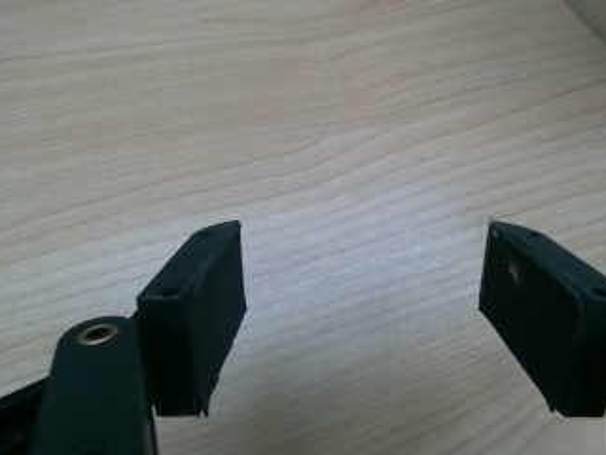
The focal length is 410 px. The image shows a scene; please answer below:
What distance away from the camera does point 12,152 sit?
0.559 ft

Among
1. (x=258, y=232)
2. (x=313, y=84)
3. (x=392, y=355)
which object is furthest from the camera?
(x=313, y=84)

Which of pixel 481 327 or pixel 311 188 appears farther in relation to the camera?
pixel 311 188

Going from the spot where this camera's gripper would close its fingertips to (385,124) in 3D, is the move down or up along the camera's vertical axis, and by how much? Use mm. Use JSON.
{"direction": "up", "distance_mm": 51}

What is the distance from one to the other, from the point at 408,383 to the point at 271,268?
5.7 cm

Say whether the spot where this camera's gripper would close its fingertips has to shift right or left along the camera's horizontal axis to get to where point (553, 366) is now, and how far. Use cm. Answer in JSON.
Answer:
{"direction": "right", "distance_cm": 3.1}

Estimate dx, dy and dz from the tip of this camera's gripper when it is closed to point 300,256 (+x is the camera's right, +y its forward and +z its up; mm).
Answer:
(-16, 30, -3)

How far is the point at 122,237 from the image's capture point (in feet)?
0.489

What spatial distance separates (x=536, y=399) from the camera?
0.383 feet

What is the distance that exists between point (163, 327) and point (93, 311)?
0.259 ft

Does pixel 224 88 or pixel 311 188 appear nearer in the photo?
pixel 311 188

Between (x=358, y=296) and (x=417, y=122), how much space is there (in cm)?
8.4

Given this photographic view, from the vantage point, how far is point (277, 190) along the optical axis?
0.157 meters

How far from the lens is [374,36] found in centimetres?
20.3

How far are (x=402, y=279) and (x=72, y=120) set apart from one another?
0.497ft

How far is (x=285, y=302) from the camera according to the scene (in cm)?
13.5

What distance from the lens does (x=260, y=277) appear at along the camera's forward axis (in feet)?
0.457

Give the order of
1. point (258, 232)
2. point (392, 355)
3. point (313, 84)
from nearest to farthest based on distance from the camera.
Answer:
point (392, 355), point (258, 232), point (313, 84)

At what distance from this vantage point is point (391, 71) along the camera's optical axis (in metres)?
0.190

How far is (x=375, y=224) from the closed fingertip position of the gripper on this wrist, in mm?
38

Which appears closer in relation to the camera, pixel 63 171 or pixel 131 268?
pixel 131 268

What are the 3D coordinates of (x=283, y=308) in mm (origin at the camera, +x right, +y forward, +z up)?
(-6, 134, -26)

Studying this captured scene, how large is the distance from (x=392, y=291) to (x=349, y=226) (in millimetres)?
28

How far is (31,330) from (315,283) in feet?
0.298

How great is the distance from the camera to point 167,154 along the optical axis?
0.168 metres

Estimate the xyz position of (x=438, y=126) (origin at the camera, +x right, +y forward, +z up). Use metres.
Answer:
(0.058, 0.172, 0.043)

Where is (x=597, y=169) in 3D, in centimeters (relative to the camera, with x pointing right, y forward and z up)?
(11.8, 15.8, 2.3)
